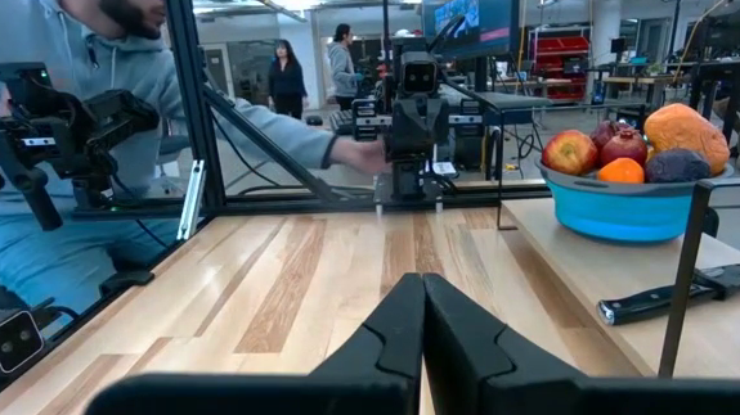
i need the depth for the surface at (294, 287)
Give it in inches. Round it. 20 in
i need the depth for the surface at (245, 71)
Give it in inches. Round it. 160 in
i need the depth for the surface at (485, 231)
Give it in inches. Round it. 25 in
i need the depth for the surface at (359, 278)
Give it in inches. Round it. 20 in
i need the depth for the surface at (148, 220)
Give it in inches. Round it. 33 in
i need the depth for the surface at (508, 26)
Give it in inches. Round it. 38 in
